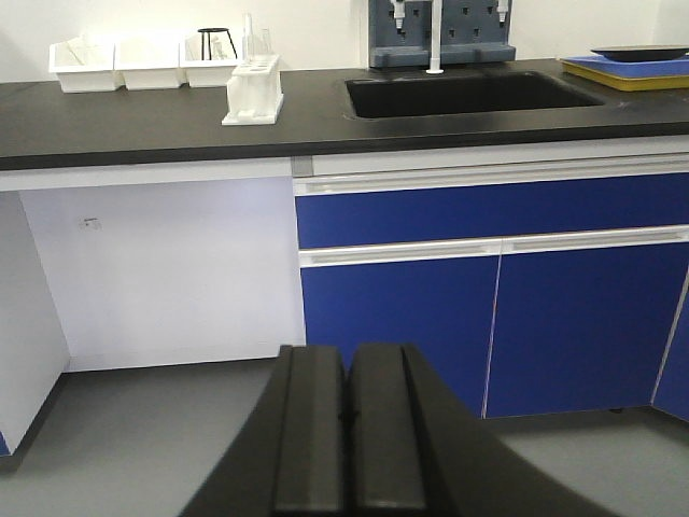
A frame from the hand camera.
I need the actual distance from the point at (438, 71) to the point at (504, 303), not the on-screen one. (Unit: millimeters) 685 millimeters
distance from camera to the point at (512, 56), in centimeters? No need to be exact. 148 centimeters
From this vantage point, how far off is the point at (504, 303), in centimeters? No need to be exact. 108 centimeters
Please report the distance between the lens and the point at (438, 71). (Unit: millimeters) 1435 millimeters
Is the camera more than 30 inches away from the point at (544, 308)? yes
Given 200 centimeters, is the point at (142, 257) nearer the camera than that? yes
